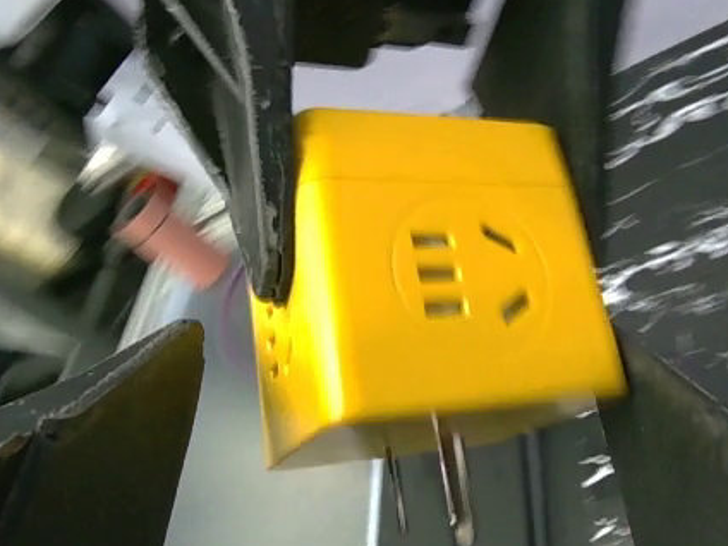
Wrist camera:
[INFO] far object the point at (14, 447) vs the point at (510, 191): point at (510, 191)
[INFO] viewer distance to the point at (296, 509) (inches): 22.5
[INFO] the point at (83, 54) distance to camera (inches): 17.1
